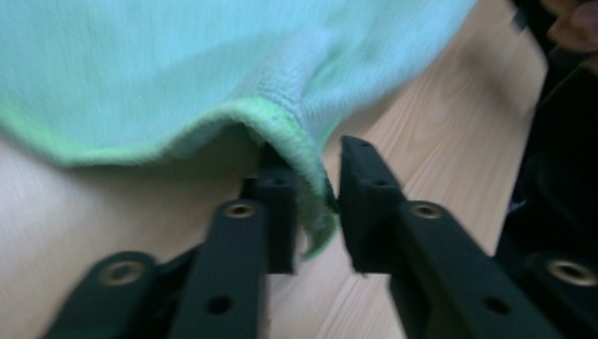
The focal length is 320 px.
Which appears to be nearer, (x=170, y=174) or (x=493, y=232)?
(x=170, y=174)

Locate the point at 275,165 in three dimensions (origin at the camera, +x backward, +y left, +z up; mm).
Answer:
(-94, 7, 1)

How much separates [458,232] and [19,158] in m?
0.128

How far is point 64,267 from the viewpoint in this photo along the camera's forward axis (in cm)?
9.9

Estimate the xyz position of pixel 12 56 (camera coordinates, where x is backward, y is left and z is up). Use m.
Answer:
(-0.108, 0.098, 0.039)

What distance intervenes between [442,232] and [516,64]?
0.416m

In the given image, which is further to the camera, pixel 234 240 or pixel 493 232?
pixel 493 232

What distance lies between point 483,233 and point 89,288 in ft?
0.822

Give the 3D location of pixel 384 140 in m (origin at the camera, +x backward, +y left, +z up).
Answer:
(-0.204, -0.054, 0.018)

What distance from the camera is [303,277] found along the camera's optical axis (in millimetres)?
144

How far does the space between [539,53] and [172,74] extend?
51.5cm

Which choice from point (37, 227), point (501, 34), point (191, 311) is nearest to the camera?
point (191, 311)

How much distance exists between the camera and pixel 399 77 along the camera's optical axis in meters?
0.183

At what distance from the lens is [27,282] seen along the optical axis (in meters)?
0.093

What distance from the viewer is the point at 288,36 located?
0.182 metres

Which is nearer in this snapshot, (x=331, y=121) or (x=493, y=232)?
(x=331, y=121)

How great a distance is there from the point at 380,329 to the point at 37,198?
15.3cm

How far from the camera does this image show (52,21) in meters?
0.117

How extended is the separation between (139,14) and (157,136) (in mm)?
60

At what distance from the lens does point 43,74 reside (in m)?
0.112

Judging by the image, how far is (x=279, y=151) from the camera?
0.096m

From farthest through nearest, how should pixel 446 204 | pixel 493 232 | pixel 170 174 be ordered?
pixel 493 232 > pixel 446 204 > pixel 170 174

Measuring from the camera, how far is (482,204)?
24.6cm
